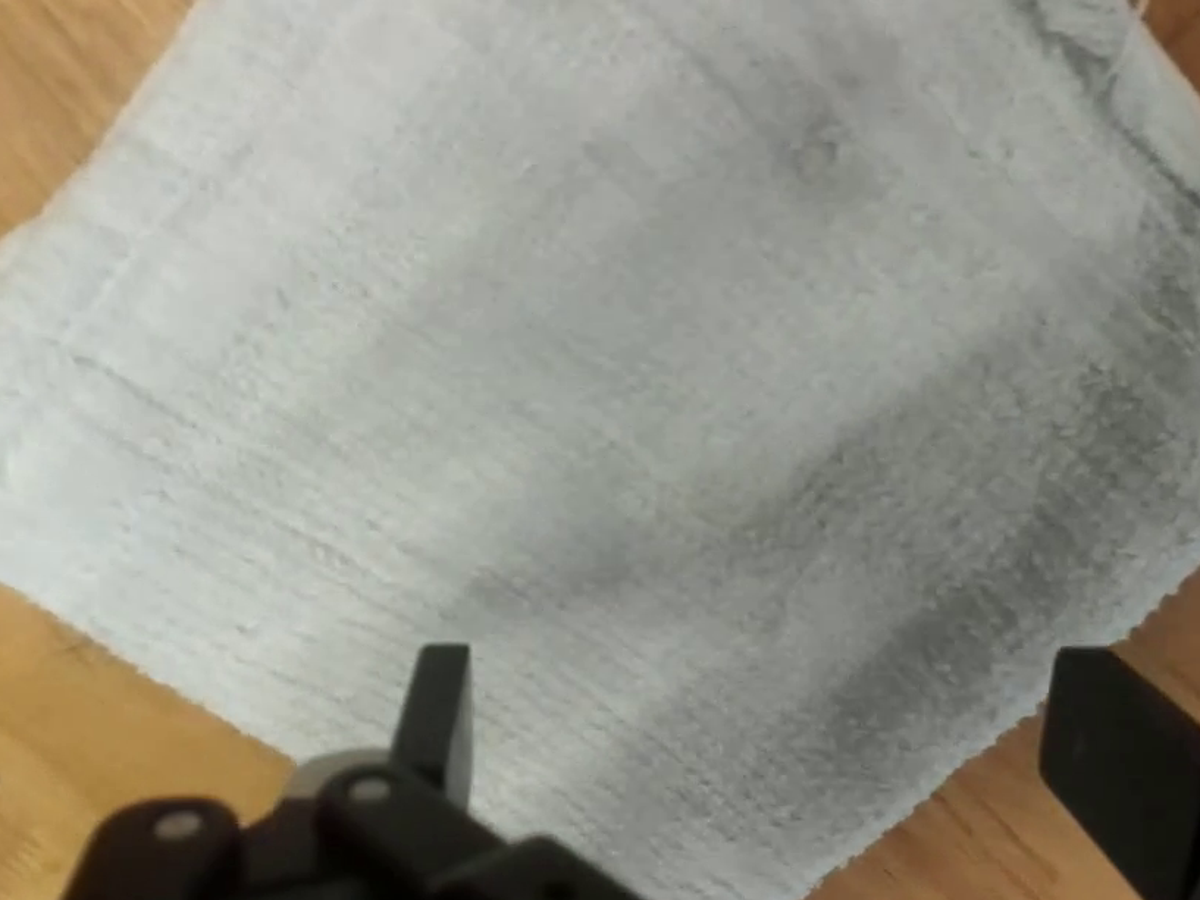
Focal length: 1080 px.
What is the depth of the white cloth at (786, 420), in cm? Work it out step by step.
Physical span ≈ 21.0 cm
Edges: (147, 79), (1145, 612)
Apparent span = √((1145 - 147)² + (612 - 79)²) = 1131 px
Depth = focal length · physical span / apparent span = 1080 · 21.0 / 1131 = 20.1 cm
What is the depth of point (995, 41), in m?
0.180
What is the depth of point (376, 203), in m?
0.188
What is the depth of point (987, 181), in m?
0.187
